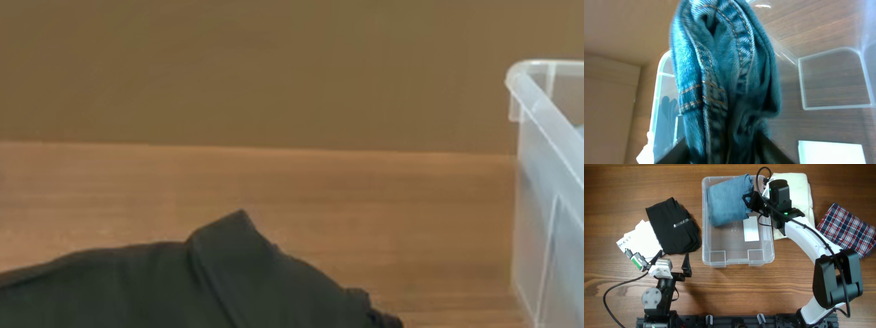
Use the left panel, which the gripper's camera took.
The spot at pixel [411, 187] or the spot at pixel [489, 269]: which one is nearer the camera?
The nearer one is the spot at pixel [489, 269].

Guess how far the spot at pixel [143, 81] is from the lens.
It's about 0.615 meters away.

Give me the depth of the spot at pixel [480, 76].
I'd say 0.589 meters.

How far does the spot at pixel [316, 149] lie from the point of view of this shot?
That's 0.621 meters.

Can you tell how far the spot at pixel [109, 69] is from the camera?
Depth: 0.612 meters.

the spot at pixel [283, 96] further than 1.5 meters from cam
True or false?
False

